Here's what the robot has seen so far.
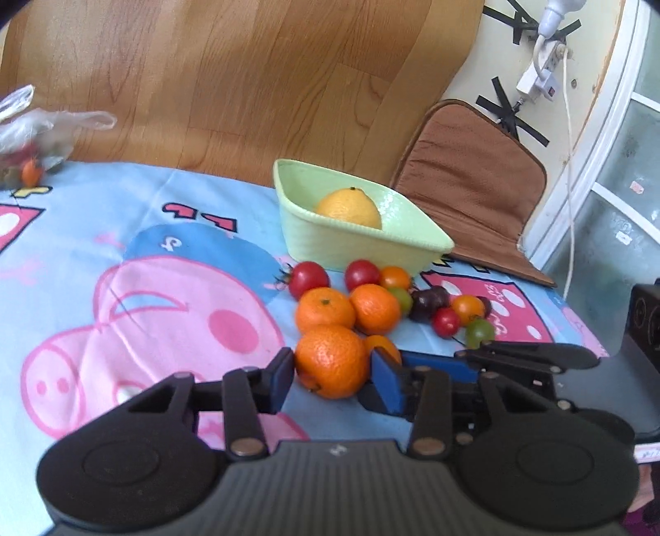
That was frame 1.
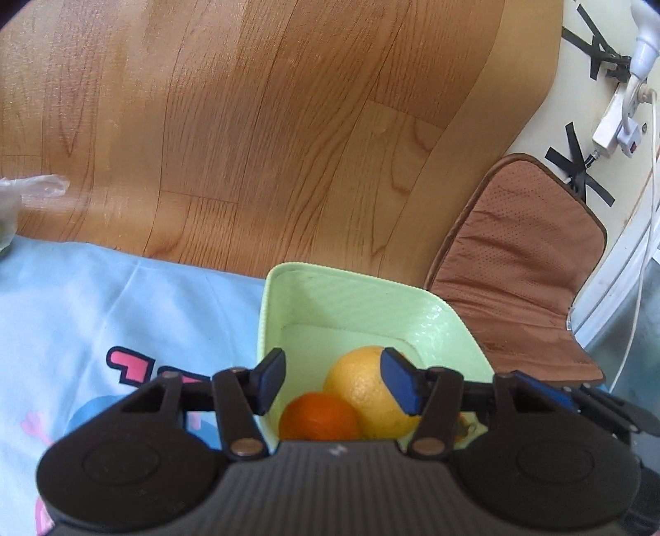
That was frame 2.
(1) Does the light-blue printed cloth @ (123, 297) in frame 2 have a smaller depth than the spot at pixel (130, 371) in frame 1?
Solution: no
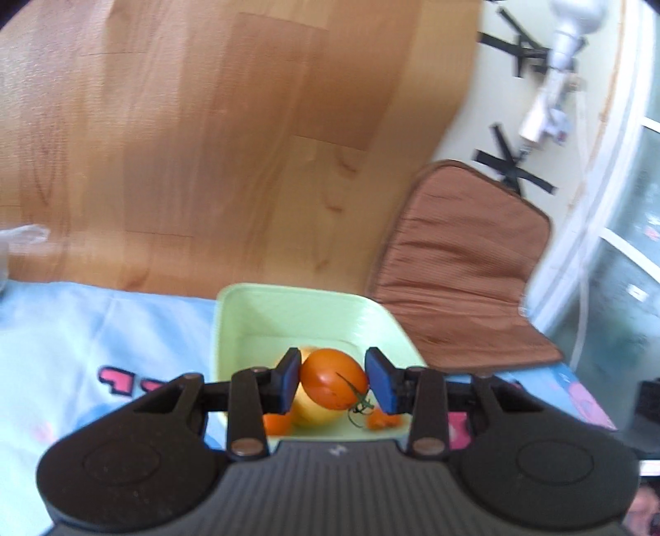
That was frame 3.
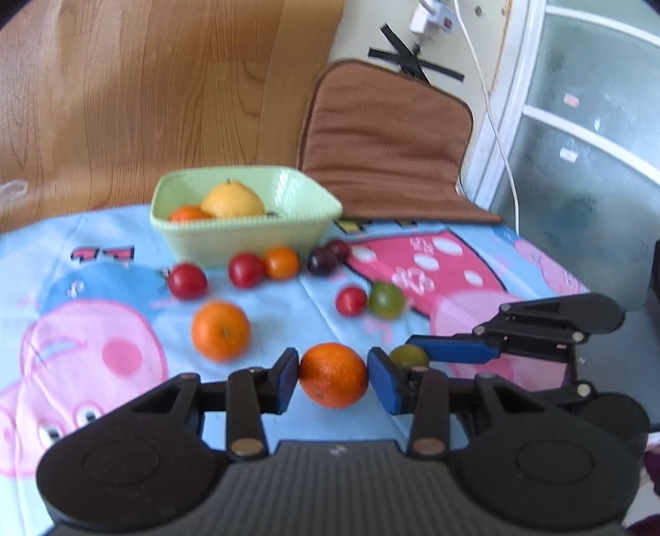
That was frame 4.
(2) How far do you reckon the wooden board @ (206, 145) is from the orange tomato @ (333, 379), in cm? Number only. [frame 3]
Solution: 26.2
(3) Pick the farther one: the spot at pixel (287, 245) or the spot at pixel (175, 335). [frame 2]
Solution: spot at pixel (287, 245)
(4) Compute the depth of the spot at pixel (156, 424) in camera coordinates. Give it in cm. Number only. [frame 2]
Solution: 6.0
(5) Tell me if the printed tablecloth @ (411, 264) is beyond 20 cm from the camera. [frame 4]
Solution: yes
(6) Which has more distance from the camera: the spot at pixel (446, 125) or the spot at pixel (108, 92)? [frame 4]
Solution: spot at pixel (446, 125)
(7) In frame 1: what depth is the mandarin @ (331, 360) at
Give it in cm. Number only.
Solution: 13.9
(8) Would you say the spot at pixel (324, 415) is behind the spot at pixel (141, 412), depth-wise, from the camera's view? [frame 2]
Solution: yes
